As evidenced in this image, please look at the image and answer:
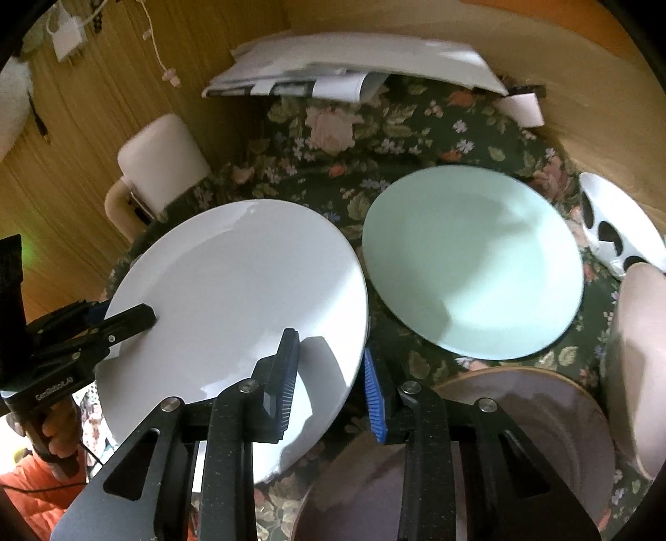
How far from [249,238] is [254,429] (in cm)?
12.8

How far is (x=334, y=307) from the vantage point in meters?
0.122

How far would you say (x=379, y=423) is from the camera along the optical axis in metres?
0.068

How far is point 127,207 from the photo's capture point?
200mm

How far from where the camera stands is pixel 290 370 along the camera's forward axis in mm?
90

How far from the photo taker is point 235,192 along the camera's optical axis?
0.264 meters

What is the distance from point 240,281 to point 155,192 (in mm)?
148

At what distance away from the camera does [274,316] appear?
0.455 feet

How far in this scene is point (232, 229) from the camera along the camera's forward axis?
173 millimetres

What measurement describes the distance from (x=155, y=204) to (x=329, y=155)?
0.188 metres

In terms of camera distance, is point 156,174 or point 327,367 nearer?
point 327,367

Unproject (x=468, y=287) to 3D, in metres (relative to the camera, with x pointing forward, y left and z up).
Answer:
(0.160, -0.099, -0.008)

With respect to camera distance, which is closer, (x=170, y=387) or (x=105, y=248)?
(x=170, y=387)

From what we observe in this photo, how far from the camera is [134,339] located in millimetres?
149

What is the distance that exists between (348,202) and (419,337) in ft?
0.467

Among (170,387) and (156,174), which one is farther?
(156,174)

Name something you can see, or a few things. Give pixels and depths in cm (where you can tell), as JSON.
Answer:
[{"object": "spotted dish", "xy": [620, 224]}, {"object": "green plate", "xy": [470, 266], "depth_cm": 16.9}, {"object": "brown-rimmed bowl", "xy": [520, 411], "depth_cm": 9.1}, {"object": "white plate", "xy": [233, 299], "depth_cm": 15.3}]

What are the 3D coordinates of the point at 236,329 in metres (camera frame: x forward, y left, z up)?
(0.143, 0.053, -0.031)
